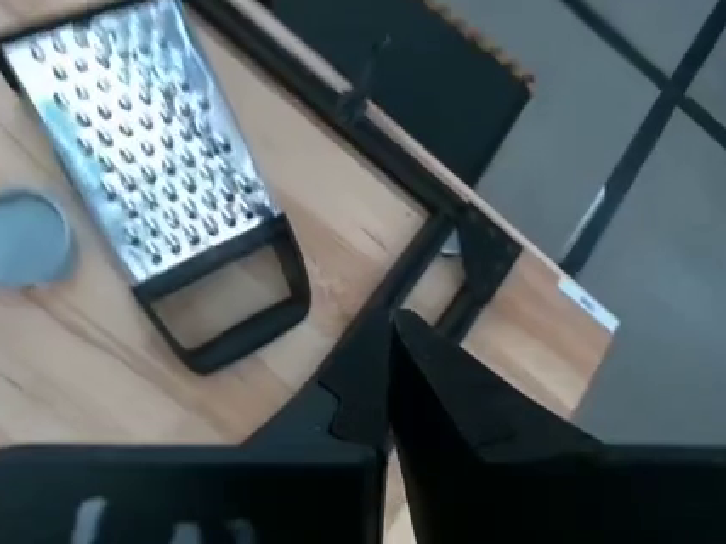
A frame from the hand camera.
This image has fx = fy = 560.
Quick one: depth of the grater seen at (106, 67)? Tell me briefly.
It's about 14 inches away.
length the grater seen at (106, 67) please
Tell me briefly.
My estimate is 10 inches.
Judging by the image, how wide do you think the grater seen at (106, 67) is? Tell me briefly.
That'd be about 4 inches.
